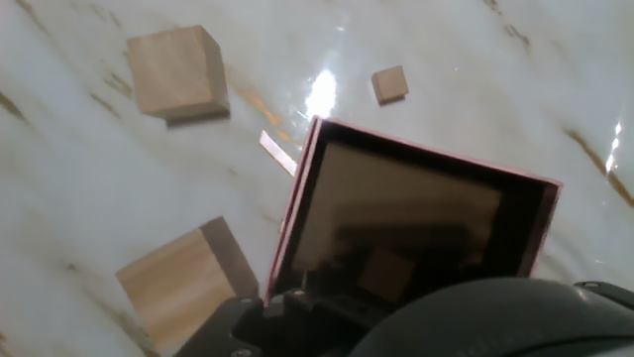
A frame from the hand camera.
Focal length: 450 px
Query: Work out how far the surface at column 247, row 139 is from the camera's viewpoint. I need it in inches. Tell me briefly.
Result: Roughly 13.1 inches.
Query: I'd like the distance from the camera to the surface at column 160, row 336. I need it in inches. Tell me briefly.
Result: Depth: 11.1 inches.
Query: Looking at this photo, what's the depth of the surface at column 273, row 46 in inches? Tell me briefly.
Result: 13.0 inches, roughly.
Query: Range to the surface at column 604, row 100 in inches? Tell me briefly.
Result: That's 12.9 inches.
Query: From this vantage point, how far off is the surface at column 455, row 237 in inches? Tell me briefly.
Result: Close to 12.9 inches.
